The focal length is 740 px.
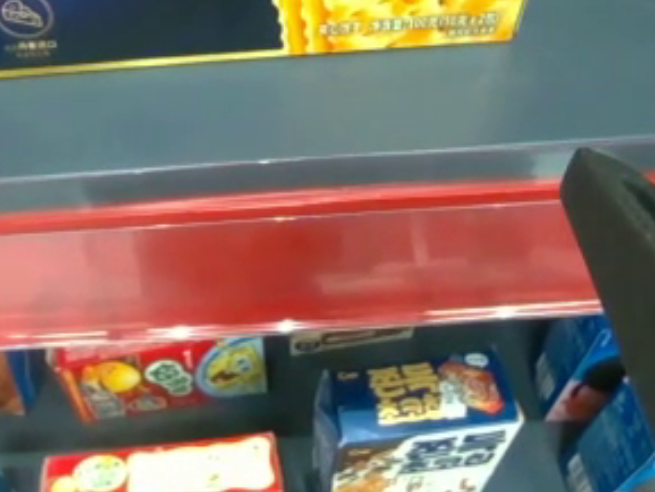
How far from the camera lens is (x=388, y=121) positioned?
0.857 ft

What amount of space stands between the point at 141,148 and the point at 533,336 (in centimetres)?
49.1

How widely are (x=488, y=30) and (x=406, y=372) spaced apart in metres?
0.257

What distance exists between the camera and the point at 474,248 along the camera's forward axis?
9.42 inches

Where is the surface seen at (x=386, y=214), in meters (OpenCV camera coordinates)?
(0.017, -0.010, 0.234)

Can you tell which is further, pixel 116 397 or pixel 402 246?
pixel 116 397

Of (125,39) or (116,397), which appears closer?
(125,39)

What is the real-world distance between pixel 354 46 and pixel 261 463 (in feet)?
1.105

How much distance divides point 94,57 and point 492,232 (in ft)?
0.502

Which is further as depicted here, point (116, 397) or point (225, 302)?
point (116, 397)

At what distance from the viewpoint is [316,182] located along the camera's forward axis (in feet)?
0.817

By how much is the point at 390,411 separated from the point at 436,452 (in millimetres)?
44

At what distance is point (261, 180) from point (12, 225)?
0.082 metres

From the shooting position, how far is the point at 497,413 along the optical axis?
1.552ft

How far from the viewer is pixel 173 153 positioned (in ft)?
0.802

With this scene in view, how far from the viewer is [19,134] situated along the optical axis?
244 mm

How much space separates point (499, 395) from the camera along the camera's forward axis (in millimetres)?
480

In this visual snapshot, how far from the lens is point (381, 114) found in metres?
0.263

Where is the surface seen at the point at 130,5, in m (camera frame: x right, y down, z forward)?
(-0.069, -0.084, 0.250)

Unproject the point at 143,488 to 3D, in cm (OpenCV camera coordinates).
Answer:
(-12.6, 16.7, 50.3)

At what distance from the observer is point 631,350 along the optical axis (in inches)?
4.43
